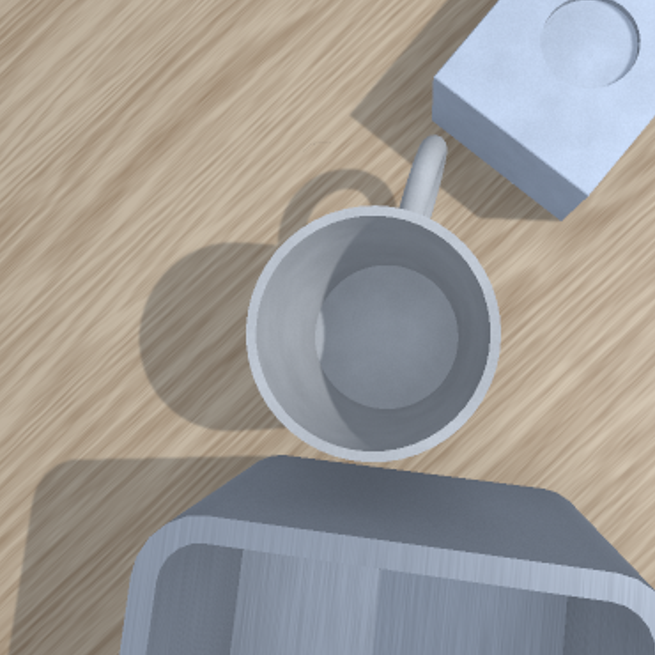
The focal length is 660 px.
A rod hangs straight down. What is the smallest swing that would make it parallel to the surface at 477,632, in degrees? 90
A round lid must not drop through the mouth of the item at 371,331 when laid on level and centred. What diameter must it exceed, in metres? 0.079
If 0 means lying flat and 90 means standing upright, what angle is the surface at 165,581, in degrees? 90
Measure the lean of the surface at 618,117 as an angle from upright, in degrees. 90
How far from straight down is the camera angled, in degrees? 8
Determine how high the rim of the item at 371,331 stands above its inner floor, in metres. 0.087
